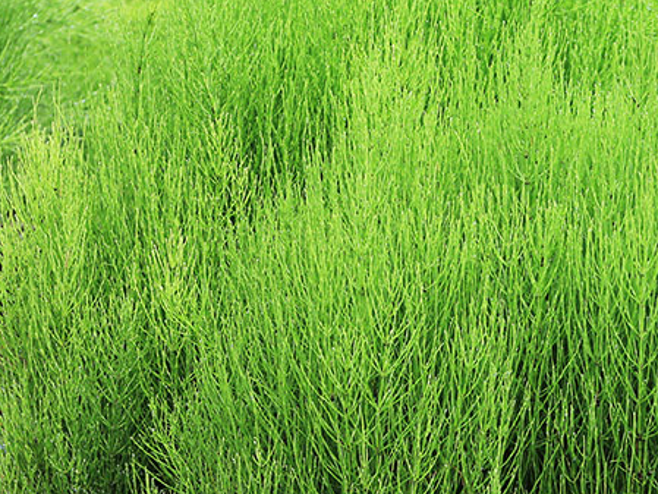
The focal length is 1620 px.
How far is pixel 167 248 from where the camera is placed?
10.4 feet

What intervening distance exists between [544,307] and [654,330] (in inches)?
8.2

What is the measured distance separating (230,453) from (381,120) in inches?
26.8

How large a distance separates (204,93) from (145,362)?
2.14 feet

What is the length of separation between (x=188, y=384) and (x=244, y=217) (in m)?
0.34

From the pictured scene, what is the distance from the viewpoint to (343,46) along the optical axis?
3.49m

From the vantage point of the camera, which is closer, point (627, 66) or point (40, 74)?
point (627, 66)

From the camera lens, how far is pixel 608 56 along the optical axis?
3618 millimetres

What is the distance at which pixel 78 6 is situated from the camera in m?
5.73

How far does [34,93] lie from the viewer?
4.96m

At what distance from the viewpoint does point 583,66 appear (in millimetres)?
3508

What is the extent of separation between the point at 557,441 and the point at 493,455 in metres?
0.16

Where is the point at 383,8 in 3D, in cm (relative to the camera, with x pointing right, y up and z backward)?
(12, 51, -349)

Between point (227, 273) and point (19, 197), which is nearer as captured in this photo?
point (227, 273)

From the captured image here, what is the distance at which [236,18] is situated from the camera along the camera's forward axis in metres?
3.61

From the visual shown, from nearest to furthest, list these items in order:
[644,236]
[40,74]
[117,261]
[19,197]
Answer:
1. [644,236]
2. [117,261]
3. [19,197]
4. [40,74]

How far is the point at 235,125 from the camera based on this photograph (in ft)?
11.2

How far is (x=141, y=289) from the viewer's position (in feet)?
10.6

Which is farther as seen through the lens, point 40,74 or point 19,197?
point 40,74

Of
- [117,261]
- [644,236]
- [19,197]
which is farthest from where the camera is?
[19,197]

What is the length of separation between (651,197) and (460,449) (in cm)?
55

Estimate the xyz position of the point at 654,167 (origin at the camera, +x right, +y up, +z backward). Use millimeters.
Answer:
(593, 145, -2925)

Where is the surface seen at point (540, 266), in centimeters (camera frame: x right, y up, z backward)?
(38, -3, -293)
